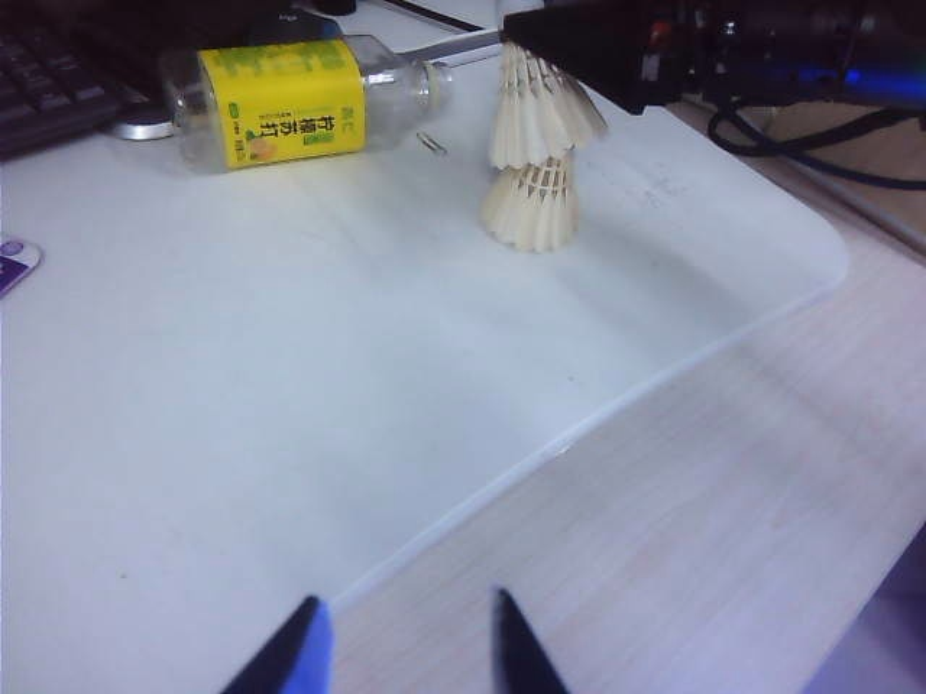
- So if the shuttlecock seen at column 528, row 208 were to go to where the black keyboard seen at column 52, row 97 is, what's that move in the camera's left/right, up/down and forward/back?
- left by 26.6 cm, up by 6.0 cm, back by 1.1 cm
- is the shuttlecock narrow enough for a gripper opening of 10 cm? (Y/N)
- Y
